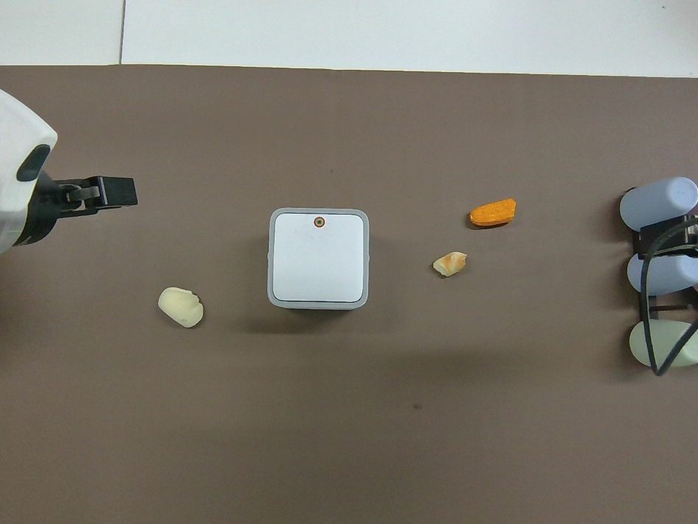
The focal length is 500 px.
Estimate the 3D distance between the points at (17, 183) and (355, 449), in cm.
66.0
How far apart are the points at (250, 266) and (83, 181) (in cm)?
41.5
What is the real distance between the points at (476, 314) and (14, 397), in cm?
78.9
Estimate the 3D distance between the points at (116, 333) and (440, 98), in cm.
70.9
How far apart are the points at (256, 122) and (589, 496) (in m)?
0.858
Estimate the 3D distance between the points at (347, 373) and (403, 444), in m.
0.150
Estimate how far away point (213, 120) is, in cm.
91.9
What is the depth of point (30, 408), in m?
0.833
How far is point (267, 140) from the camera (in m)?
0.913
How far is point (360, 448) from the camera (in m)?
0.843
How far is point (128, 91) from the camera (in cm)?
92.4
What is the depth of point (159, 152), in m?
0.901
